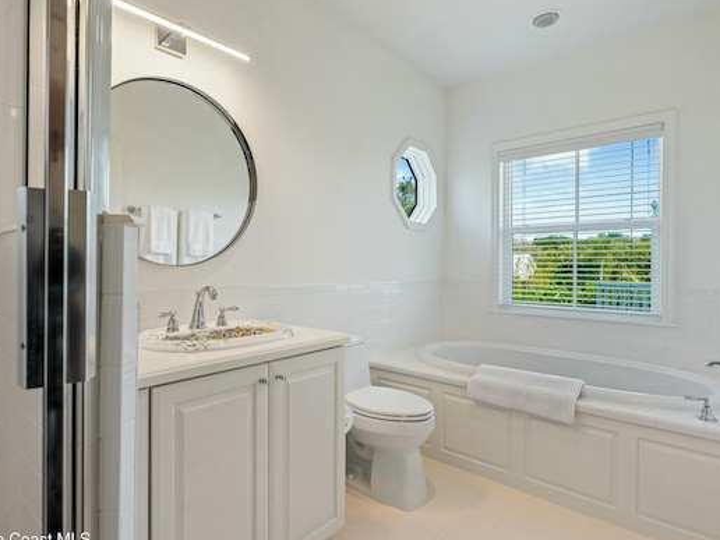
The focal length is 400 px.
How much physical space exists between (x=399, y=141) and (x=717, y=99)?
1.94m

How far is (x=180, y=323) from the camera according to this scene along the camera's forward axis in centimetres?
169

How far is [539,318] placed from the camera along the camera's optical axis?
310 centimetres

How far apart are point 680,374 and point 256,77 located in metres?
2.98

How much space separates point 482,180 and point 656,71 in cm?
127

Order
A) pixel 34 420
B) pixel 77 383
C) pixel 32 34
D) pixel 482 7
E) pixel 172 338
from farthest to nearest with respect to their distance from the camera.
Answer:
1. pixel 482 7
2. pixel 172 338
3. pixel 32 34
4. pixel 34 420
5. pixel 77 383

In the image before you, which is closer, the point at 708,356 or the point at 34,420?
the point at 34,420

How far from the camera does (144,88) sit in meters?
1.59

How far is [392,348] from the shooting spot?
294 centimetres

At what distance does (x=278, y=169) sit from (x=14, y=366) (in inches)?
58.3

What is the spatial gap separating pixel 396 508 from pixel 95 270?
195 centimetres

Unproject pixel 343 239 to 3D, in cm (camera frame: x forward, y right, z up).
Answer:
(252, -11, 19)

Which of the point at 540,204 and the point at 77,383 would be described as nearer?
the point at 77,383

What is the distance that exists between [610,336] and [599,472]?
44.6 inches

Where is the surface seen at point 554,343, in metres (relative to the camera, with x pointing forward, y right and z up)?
(3.03, 1.45, -0.55)

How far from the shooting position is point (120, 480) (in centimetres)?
72

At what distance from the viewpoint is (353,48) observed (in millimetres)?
2582

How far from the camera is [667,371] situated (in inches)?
100.0

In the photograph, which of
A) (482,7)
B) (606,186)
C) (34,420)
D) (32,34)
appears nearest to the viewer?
(34,420)

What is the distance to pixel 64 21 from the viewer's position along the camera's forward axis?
0.62 metres

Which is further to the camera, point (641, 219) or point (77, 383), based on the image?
point (641, 219)

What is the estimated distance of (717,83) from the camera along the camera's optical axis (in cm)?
248

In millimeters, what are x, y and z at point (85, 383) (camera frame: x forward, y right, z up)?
(613, -431, -177)
